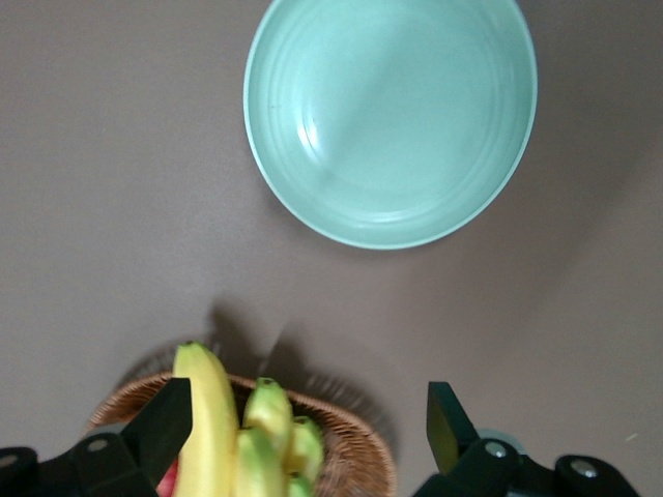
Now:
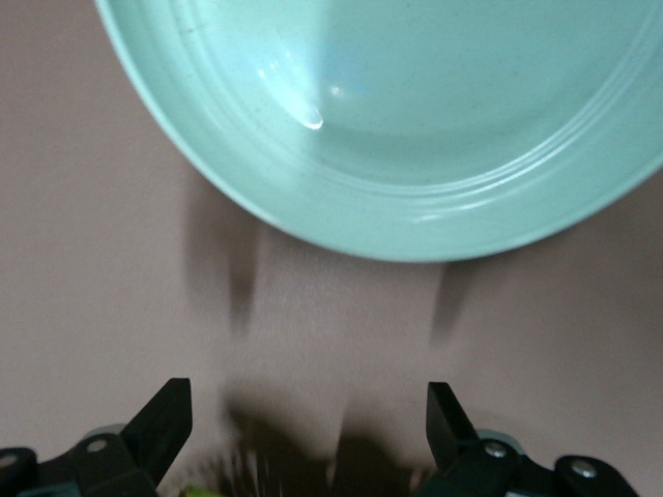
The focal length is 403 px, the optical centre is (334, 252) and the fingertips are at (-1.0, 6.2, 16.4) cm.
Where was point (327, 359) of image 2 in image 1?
[283, 292]
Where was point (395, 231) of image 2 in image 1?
[343, 227]
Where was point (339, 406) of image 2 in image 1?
[281, 323]
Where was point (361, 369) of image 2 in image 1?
[301, 302]
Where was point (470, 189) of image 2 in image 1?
[380, 218]
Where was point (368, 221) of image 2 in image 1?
[331, 220]
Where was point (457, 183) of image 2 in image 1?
[375, 214]
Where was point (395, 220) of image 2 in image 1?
[344, 223]
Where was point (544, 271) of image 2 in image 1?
[409, 266]
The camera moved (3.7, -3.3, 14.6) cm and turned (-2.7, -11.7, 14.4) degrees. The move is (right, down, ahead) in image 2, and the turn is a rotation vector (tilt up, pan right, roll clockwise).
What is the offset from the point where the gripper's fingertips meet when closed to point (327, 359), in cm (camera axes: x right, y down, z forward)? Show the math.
In image 1: (283, 292)
Lens distortion: small
Without the rotation = (283, 292) rotated by (2.7, 11.7, -14.4) degrees = (374, 274)
Shift in y = 274 - 359 = -85 px
Pixels from centre = 274 - 252 = 22 px
Depth = (focal length · move down - pixels from centre · move ahead) / shift = (403 · (-3.3) - 22 · 14.6) / (-85) = (-1329.9 - 321.2) / (-85) = -1651.1 / (-85) = 19.4 cm
Right of the camera = (x - centre x) · depth / focal length = (327 - 334) · 19.4 / 403 = -0.3 cm
Down from the camera = (y - centre y) · depth / focal length = (359 - 252) · 19.4 / 403 = 5.2 cm
Offset = (right, down, depth) - fingertips = (-0.3, 5.2, 19.4) - (-1.0, 6.2, 16.4) = (0.7, -1.0, 3.0) cm
Is that point where the fingertips would close? no
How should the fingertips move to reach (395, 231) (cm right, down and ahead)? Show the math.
In image 1: (343, 227)
Lens distortion: small
Without the rotation = (343, 227) rotated by (2.7, 11.7, -14.4) degrees = (417, 195)
Shift in y = 195 - 231 = -36 px
Pixels from centre = 195 - 252 = -57 px
Depth = (focal length · move down - pixels from centre · move ahead) / shift = (403 · (-3.3) - (-57) · 14.6) / (-36) = (-1329.9 - (-832.2)) / (-36) = -497.7 / (-36) = 13.8 cm
Right of the camera = (x - centre x) · depth / focal length = (395 - 334) · 13.8 / 403 = 2.1 cm
Down from the camera = (y - centre y) · depth / focal length = (231 - 252) · 13.8 / 403 = -0.7 cm
Offset = (right, down, depth) - fingertips = (2.1, -0.7, 13.8) - (-1.0, 6.2, 16.4) = (3.1, -6.9, -2.6) cm
Is that point where the fingertips would close? no
